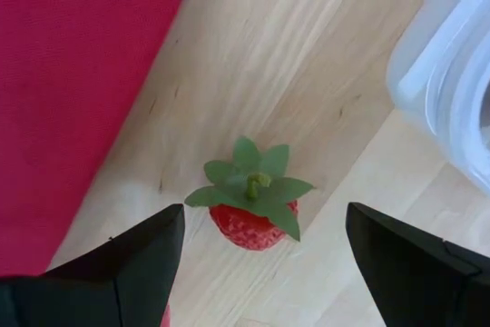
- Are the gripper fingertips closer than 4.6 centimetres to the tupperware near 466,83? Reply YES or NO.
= NO
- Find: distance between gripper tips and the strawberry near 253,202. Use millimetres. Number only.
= 14
